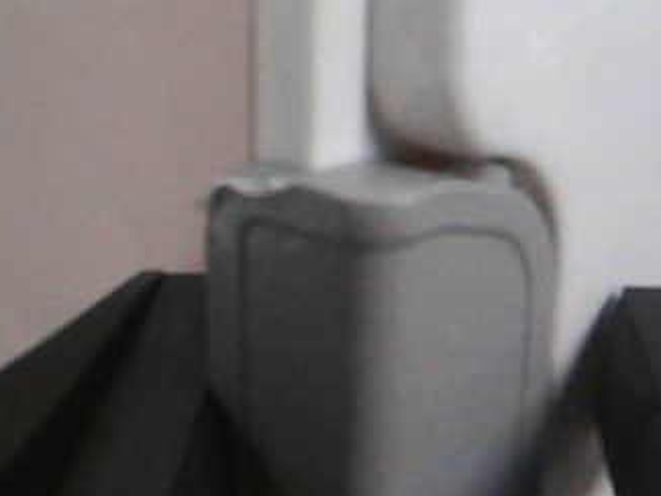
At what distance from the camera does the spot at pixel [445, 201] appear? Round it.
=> 9 cm
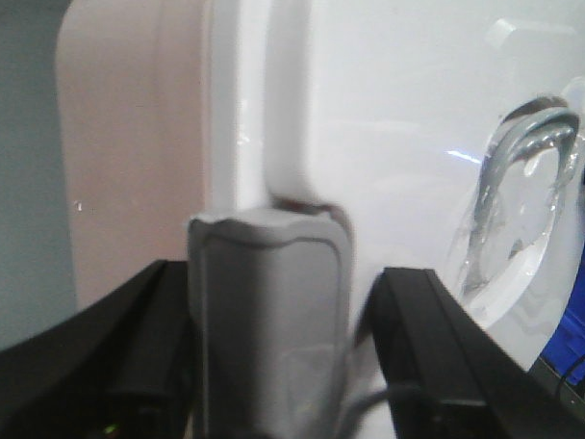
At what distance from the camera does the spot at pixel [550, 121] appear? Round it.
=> 19 cm
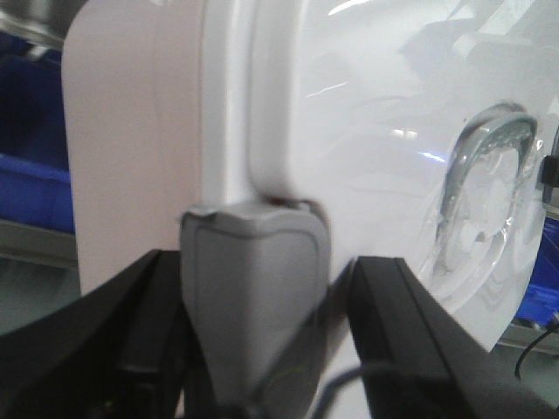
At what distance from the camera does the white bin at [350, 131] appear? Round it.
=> 11 cm
